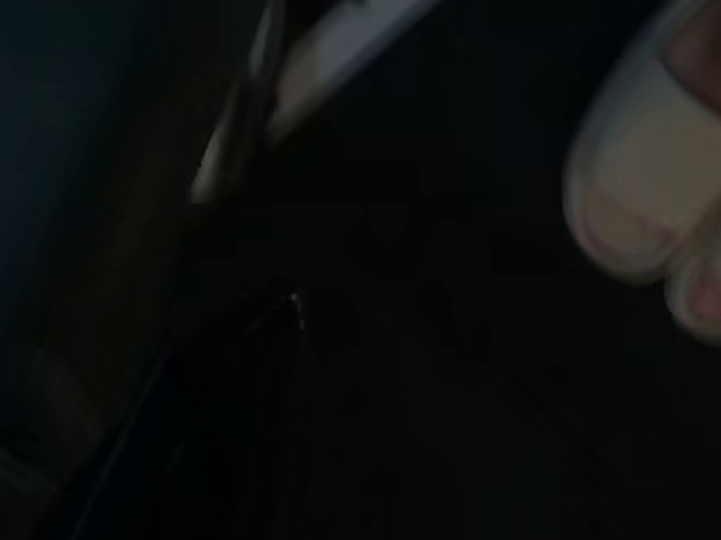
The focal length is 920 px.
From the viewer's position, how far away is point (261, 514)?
9.7cm

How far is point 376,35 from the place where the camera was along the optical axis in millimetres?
579

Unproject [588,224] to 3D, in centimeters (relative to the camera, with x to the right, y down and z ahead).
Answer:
(14.7, -2.9, 57.9)

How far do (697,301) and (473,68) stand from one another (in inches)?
8.37

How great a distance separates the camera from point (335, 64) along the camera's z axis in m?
0.59

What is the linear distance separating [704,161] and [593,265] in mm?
120

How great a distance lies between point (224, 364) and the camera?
0.300 feet

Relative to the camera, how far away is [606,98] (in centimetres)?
55.7

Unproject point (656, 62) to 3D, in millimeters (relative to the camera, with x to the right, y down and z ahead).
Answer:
(179, -125, 528)

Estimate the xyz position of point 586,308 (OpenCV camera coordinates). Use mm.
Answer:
(157, 27, 631)

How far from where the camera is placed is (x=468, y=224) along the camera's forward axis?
2.020 ft

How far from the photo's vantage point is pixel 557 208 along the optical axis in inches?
23.76

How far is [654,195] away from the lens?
0.55 m

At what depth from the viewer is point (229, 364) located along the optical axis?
0.301 ft
